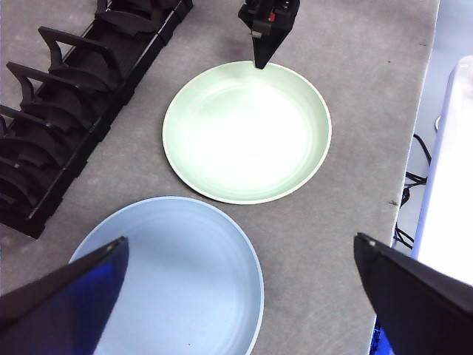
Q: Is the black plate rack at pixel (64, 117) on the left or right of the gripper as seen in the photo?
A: left
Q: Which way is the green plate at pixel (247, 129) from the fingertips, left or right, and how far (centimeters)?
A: right by 0.6 cm
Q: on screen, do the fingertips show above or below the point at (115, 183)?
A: below
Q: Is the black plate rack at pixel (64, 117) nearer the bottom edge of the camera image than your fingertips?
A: no
